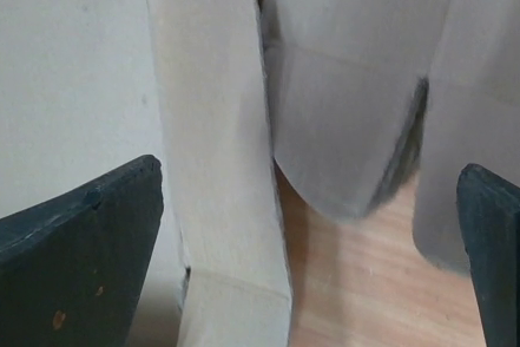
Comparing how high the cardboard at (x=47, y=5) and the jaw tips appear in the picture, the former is higher.
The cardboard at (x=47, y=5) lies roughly 14.9 centimetres from the fingertips.
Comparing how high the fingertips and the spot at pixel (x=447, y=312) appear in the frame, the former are higher.
